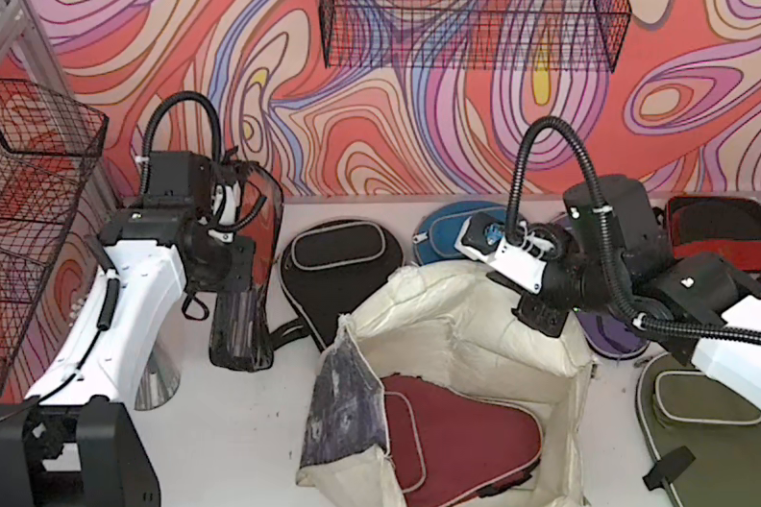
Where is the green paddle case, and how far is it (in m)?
(710, 447), 0.919 m
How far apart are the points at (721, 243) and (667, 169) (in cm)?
18.4
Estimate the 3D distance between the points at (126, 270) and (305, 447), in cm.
41.9
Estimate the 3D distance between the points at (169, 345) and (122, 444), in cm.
55.3
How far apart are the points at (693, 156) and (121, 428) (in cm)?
103.9
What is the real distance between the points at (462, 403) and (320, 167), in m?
0.502
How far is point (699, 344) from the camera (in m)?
0.535
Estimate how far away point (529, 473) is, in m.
0.895
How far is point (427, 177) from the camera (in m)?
1.236
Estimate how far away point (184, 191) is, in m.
0.693
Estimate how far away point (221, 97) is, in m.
1.106
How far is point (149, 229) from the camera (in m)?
0.619
